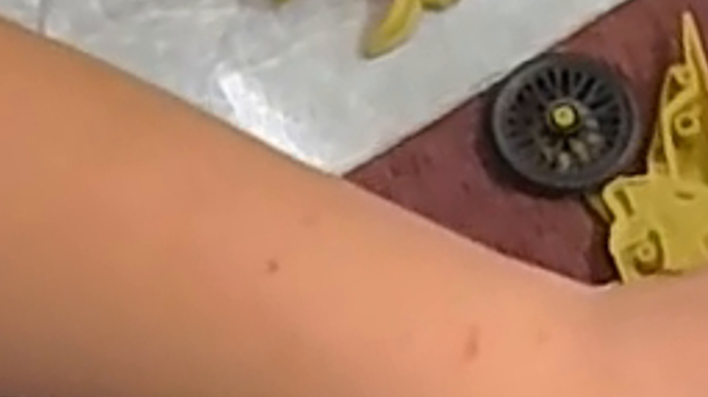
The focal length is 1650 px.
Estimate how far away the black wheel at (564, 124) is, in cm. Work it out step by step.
Opposite edges: (484, 124), (643, 124)
True size ~ 4.1 cm
Size in pixels = 643 - 484 = 159 px
Depth = focal length * true size / size in pixels = 1650 * 4.1 / 159 = 42.5 cm
